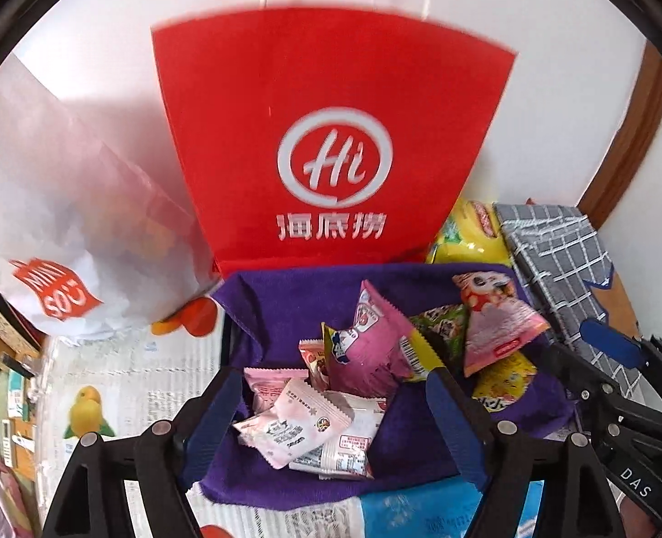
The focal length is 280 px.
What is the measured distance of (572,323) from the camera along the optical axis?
0.750 ft

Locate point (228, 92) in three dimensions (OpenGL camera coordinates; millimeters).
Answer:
(-62, 110, -139)

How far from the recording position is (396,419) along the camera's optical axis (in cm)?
21.5

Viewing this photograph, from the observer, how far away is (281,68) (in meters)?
0.13

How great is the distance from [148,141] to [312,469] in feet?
1.14

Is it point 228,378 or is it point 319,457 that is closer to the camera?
point 228,378

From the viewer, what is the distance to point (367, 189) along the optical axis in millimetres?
218

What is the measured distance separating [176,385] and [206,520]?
0.433 ft

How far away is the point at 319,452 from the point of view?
6.69 inches

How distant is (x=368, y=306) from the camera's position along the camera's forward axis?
0.22m

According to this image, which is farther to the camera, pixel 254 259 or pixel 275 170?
pixel 254 259

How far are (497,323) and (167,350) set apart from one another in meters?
0.31

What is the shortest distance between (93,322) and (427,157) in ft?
1.13

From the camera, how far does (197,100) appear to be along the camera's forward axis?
137mm

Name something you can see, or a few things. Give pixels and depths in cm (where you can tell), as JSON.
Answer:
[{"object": "pale pink packet", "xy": [293, 429], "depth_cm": 16.6}, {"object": "white packet", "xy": [348, 449], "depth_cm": 16.9}, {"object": "red paper bag", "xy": [334, 161], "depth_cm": 19.5}, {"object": "white plastic bag", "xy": [65, 207]}, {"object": "purple cloth", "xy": [289, 308], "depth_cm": 28.1}]

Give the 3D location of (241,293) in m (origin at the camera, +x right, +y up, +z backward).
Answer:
(-0.086, -0.023, -0.258)

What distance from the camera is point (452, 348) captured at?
22.9cm

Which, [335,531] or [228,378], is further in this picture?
[335,531]
